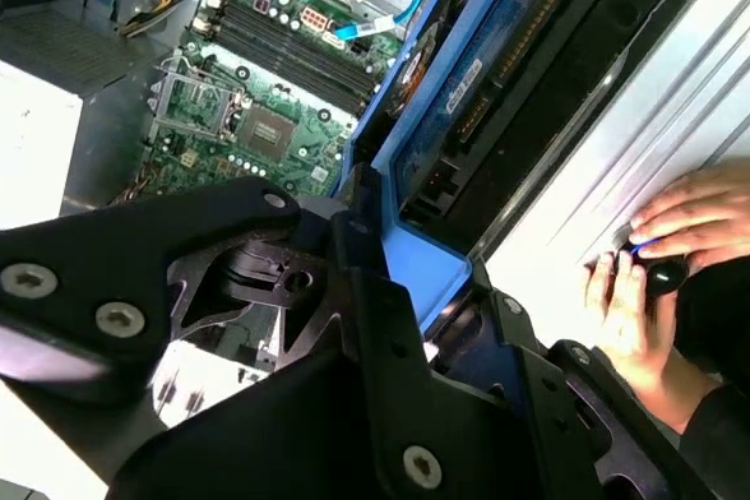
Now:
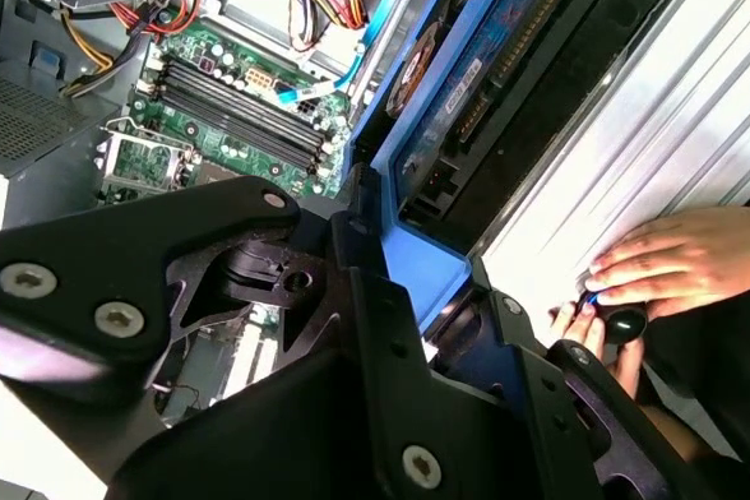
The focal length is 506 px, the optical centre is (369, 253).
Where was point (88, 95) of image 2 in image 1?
[141, 36]
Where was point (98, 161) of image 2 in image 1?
[152, 102]
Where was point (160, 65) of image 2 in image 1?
[217, 2]
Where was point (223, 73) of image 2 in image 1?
[279, 12]
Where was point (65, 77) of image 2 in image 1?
[119, 18]
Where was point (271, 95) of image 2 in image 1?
[325, 35]
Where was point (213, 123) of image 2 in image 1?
[265, 65]
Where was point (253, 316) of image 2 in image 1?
hidden
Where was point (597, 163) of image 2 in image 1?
[642, 113]
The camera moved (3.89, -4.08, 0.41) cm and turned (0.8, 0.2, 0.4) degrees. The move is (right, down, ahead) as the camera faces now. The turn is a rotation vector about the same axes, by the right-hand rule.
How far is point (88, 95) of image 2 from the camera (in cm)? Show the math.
Same point in image 1: (141, 36)
Lens distortion: small
Without the rotation = (141, 36) rotated by (-0.8, -0.2, -0.4) degrees = (139, 46)
Shift in x = 139 - 88 = 51 px
Pixels from centre = 139 - 369 = -230 px
Depth = (focal length * move right - pixels from centre * move ahead) / shift = (506 * 3.89 - (-230) * 0.41) / 51 = (1968.34 - (-94.3)) / 51 = 2062.64 / 51 = 40.4 cm
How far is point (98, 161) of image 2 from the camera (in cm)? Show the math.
Same point in image 1: (152, 102)
Lens distortion: small
Without the rotation = (152, 102) rotated by (-0.8, -0.2, -0.4) degrees = (150, 111)
Shift in x = 150 - 98 = 52 px
Pixels from centre = 150 - 369 = -219 px
Depth = (focal length * move right - pixels from centre * move ahead) / shift = (506 * 3.89 - (-219) * 0.41) / 52 = (1968.34 - (-89.79)) / 52 = 2058.13 / 52 = 39.6 cm
